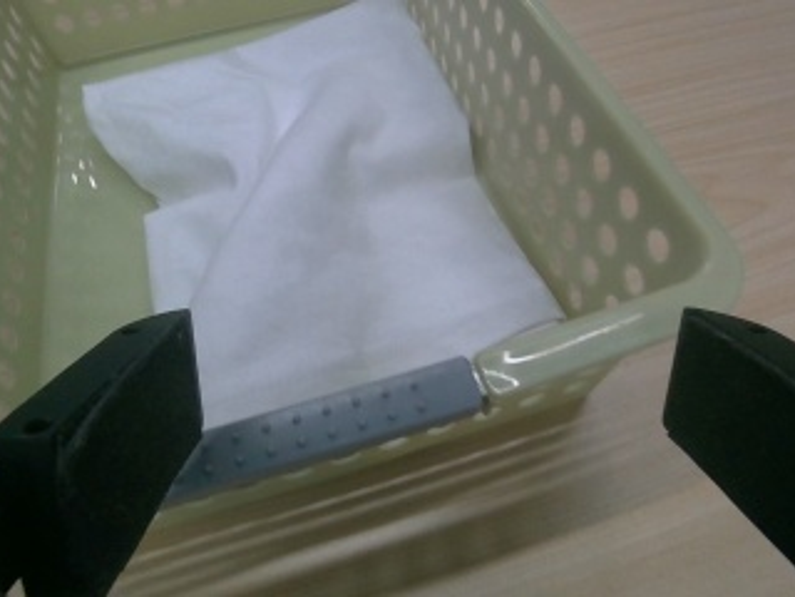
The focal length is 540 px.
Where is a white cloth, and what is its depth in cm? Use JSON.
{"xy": [336, 235], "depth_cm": 19.4}
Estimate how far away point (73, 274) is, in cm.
22.6
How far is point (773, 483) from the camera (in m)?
0.072
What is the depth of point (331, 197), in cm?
19.8
